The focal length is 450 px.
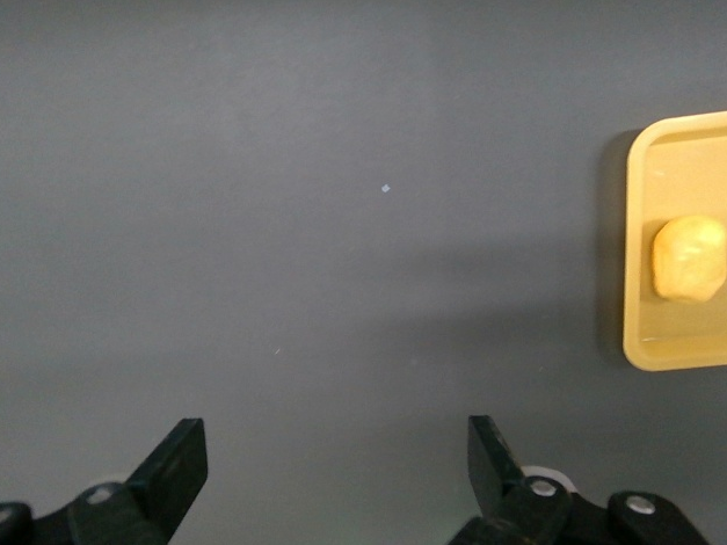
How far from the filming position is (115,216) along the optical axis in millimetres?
501

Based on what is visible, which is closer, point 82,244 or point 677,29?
point 677,29

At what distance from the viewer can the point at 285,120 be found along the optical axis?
467 millimetres

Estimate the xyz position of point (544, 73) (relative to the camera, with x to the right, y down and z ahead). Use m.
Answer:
(0.180, -0.198, 0.445)

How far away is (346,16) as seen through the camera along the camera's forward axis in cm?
44.1

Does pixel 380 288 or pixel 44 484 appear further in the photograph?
pixel 44 484

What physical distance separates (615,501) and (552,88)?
0.441 m

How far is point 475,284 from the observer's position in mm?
502

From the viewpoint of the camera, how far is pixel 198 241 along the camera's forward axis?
504 millimetres

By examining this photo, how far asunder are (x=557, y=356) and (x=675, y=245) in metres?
0.170

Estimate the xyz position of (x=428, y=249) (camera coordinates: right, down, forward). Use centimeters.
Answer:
(7.1, -2.5, 49.5)

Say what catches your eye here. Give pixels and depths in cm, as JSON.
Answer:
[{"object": "potato", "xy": [688, 258], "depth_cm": 44.0}, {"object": "tray", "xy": [641, 225], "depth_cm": 45.4}]

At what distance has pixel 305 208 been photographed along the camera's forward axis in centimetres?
48.9

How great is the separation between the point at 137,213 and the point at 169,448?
435 millimetres

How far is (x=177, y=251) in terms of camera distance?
50.8 cm

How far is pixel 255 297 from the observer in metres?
0.518

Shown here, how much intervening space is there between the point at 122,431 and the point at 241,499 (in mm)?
177
